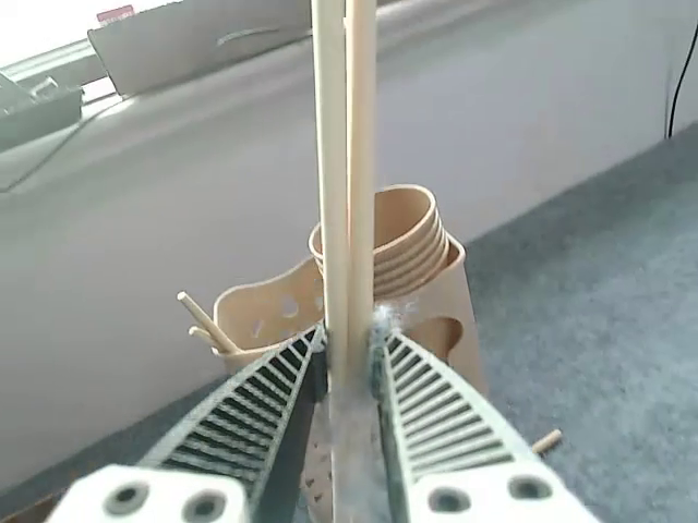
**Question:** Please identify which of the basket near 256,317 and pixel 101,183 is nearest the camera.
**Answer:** the basket near 256,317

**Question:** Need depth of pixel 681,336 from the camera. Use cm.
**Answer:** It's 38 cm away.

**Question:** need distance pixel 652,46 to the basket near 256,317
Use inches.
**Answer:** Looks like 23 in.

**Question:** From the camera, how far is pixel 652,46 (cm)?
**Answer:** Approximately 60 cm.

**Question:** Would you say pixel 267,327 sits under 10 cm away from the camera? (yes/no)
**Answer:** no

